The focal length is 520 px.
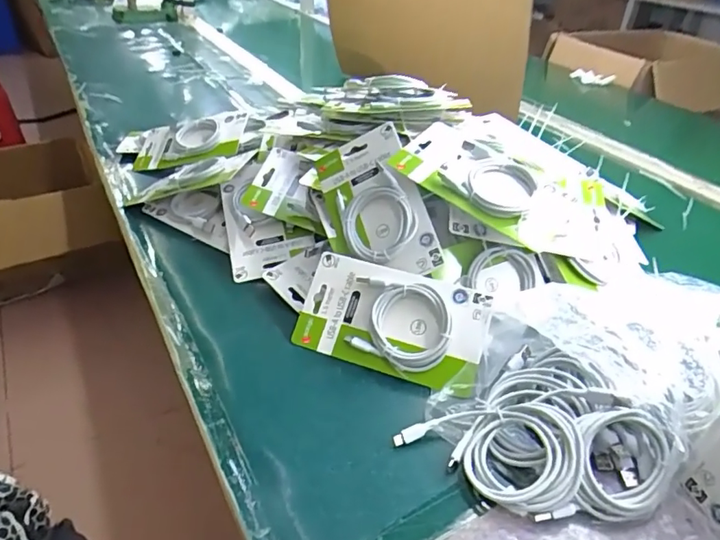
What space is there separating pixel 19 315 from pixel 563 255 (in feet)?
5.688

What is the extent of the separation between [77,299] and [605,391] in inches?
66.55

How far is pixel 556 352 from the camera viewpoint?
462 mm

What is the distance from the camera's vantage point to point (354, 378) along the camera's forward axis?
49.1 centimetres

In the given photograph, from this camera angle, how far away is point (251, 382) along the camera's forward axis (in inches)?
19.51

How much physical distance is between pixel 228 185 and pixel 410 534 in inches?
18.49

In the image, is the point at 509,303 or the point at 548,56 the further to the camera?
the point at 548,56

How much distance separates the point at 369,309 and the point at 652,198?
61.6 cm

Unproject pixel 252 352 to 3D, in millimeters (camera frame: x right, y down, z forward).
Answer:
(-108, 83, 524)

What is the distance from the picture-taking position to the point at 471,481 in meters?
0.397

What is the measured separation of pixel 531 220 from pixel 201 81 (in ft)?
3.235

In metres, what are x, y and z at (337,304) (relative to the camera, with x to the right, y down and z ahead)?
(-0.023, 0.035, 0.524)

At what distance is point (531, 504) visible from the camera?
0.376m

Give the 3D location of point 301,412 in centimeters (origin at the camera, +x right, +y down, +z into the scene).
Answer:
(-5.1, 12.5, 45.8)

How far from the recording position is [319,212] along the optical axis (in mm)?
605

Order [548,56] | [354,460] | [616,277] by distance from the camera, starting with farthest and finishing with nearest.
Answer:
[548,56] → [616,277] → [354,460]

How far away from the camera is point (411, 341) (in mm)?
499

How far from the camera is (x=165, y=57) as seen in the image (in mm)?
1453

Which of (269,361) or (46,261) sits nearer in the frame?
(269,361)

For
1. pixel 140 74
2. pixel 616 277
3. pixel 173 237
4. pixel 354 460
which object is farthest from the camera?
pixel 140 74

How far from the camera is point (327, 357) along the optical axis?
20.00 inches

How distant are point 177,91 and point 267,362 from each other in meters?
0.985

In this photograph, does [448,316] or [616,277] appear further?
[616,277]
